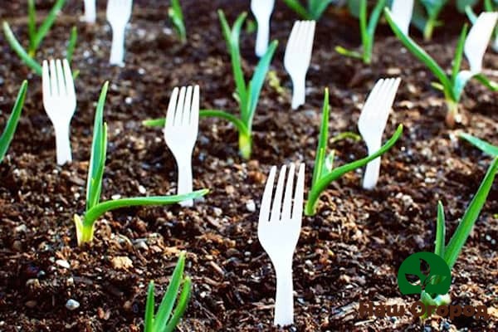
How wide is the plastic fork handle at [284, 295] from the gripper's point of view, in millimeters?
12 mm
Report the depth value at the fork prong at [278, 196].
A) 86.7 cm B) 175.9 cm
A
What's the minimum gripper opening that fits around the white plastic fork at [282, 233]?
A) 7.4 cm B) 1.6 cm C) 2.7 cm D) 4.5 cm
C
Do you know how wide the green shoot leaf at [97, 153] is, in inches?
0.4 in
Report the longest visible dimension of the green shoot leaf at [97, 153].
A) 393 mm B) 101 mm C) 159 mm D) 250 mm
B
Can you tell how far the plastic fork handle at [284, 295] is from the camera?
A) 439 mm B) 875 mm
B
